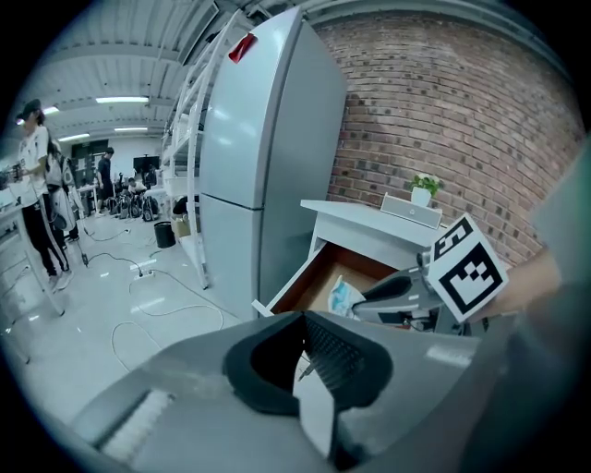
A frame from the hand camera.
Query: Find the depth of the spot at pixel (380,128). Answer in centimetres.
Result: 58.6 centimetres
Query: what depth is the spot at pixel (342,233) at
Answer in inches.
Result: 13.0 inches
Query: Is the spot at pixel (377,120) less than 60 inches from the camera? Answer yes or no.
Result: yes
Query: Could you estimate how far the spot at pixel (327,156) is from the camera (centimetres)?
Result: 65.9 centimetres
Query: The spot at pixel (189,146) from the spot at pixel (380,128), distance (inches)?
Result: 40.5 inches
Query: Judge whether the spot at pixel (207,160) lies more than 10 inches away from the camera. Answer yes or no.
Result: yes
